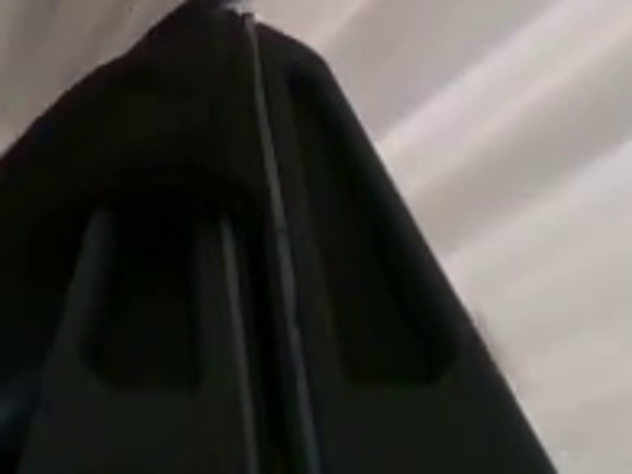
(1) Give me the range from the camera to the spot at pixel (549, 117).
1: 1136 millimetres 2: 555 millimetres 3: 272 millimetres 4: 2324 millimetres
Solution: 1
(2) What's the distance to the spot at pixel (578, 46) from the camera position?
1: 1992 millimetres 2: 1053 millimetres 3: 3765 millimetres 4: 557 millimetres
Solution: 2
(3) Please give distance of the spot at pixel (578, 46) from the spot at pixel (556, 143).
1: 126 millimetres 2: 80 millimetres
Solution: 1
(4) How far off is the spot at pixel (46, 27) from the spot at pixel (549, 117)?
1: 599 millimetres 2: 288 millimetres
Solution: 1
(5) How far from the spot at pixel (482, 259) is the spot at pixel (559, 111)?
1: 244 millimetres 2: 158 millimetres
Solution: 1
(6) What is the depth value of the spot at pixel (556, 143)?
1: 601 millimetres 2: 1146 millimetres 3: 165 millimetres 4: 315 millimetres
Solution: 2
(7) Please report the distance between the lens and the spot at pixel (559, 111).
1: 1126 millimetres 2: 612 millimetres 3: 2072 millimetres 4: 333 millimetres
Solution: 1
(8) Guess how far the spot at pixel (46, 27) is from the lens.
1: 1812 millimetres 2: 1261 millimetres 3: 877 millimetres 4: 2605 millimetres
Solution: 2
